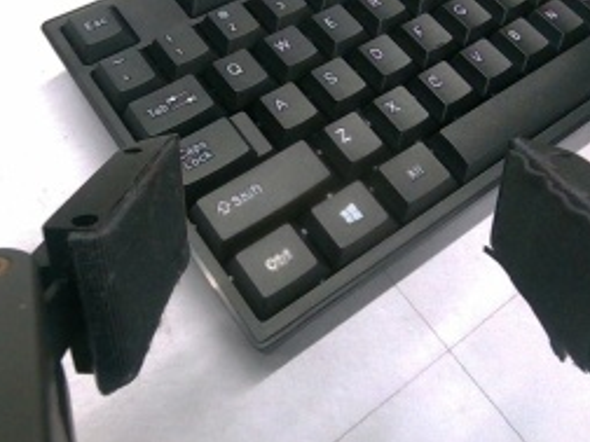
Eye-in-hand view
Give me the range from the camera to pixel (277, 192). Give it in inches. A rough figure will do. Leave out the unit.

5

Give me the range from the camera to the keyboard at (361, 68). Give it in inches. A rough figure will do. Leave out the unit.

6

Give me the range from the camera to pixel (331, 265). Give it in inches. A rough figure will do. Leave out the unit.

5

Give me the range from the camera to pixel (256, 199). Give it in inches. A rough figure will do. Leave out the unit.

5

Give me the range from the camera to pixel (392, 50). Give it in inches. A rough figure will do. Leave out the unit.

6

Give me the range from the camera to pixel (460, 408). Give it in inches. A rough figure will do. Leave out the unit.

5

